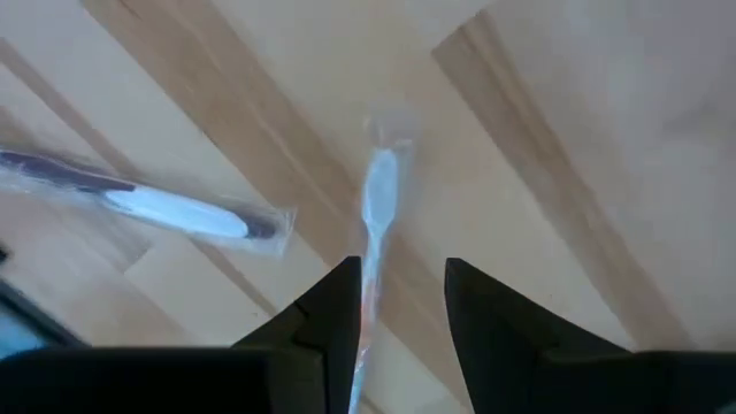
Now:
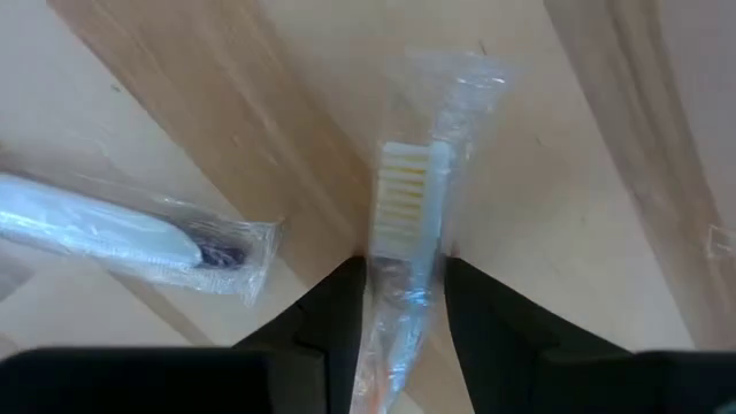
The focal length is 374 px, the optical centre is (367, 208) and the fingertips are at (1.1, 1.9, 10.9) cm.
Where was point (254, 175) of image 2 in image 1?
[279, 181]
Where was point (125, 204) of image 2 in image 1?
[202, 199]
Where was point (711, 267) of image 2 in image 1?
[595, 233]
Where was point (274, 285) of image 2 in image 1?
[292, 247]
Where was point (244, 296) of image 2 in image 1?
[275, 254]
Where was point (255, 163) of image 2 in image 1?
[279, 175]
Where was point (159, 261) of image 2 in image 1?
[222, 234]
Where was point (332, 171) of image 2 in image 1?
[325, 178]
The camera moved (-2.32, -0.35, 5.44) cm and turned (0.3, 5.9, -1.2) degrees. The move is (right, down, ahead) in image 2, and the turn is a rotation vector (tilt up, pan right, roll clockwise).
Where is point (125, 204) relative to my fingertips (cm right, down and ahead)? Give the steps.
In image 1: (202, 199)
Lens distortion: small, but the shift is too small to rely on once the turn is undone
Depth ≈ 9.3 cm
Right of the camera = (x − centre x) × depth ÷ focal length = (125 − 367) × 9.3 ÷ 374 = -6.0 cm
Down from the camera = (y − centre y) × depth ÷ focal length = (204 − 208) × 9.3 ÷ 374 = -0.1 cm
From the fingertips = (right, down, depth) − fingertips = (-6.0, -0.1, 9.3) − (1.1, 1.9, 10.9) = (-7.1, -2.0, -1.6) cm
Would closing now pinch that exact spot? no
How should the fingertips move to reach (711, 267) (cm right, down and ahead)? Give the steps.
In image 1: (595, 233)
Lens distortion: small
Without the rotation = (595, 233) rotated by (-0.3, -5.9, 1.2) degrees = (545, 238)
Disparity in x = 545 − 711 = -166 px
Pixels from centre = 545 − 367 = 178 px
Depth = (focal length × move right − pixels from centre × move ahead) ÷ disparity = (374 × (-2.32) − 178 × 5.44) ÷ (-166) = (-867.68 − 968.32) ÷ (-166) = -1836 ÷ (-166) = 11.1 cm
Right of the camera ≈ 10.4 cm
Down from the camera ≈ 1.8 cm
From the fingertips = (right, down, depth) − fingertips = (10.4, 1.8, 11.1) − (1.1, 1.9, 10.9) = (9.3, -0.1, 0.2) cm
Would closing now pinch that exact spot? no
